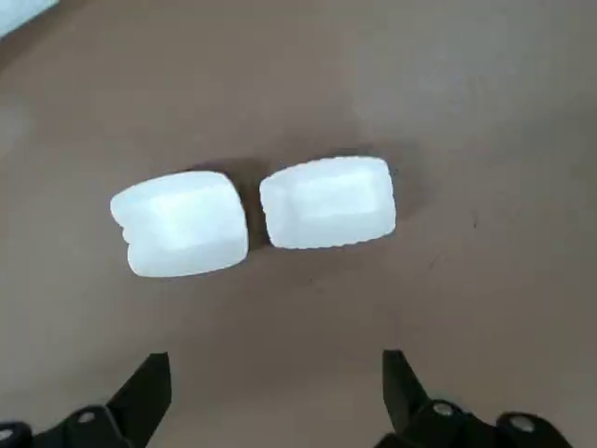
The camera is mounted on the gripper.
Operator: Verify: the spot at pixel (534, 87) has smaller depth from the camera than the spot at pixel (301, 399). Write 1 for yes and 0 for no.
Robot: 1
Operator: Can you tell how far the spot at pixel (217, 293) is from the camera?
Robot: 45.4 cm from the camera.
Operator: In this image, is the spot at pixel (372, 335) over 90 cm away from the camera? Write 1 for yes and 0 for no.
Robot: 0
